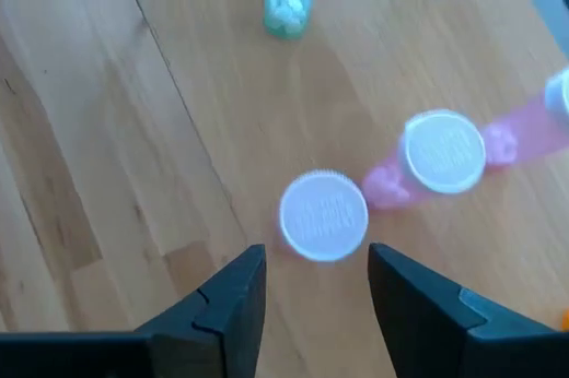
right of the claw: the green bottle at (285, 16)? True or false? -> False
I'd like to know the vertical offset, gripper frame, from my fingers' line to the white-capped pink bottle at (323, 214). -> Up: 11 millimetres
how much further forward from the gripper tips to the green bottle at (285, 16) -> ~96 millimetres
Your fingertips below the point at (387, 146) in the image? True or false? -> True
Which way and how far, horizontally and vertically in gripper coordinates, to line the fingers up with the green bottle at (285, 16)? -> Left: 13 millimetres, up: 78 millimetres
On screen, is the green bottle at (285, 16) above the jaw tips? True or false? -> True
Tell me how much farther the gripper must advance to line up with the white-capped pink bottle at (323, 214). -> ~7 millimetres
